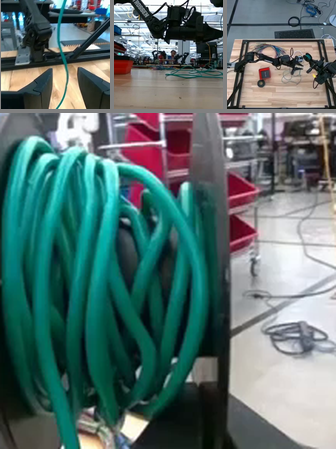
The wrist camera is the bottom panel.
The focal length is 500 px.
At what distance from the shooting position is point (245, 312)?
10.700ft

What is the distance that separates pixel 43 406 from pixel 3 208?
0.040 meters

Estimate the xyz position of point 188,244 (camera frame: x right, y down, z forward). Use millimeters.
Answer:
(4, -7, 94)

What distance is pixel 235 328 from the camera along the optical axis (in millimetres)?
3005

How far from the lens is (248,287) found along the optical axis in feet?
12.217

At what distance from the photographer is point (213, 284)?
3.58 inches

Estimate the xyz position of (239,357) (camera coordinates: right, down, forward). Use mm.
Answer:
(375, 404, 2610)

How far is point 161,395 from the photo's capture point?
0.316ft

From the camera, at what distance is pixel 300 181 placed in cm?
568.3

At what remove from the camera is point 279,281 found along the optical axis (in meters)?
3.738

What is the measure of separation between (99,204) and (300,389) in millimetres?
2283

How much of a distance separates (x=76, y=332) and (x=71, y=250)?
0.016 m

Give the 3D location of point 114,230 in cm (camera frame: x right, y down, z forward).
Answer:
(-1.0, -0.9, 9.6)

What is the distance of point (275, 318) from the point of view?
313.6cm

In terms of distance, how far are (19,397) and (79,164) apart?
1.89 inches

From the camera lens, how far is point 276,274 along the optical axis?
393.4 centimetres

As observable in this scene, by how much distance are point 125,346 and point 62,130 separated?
141.46 inches
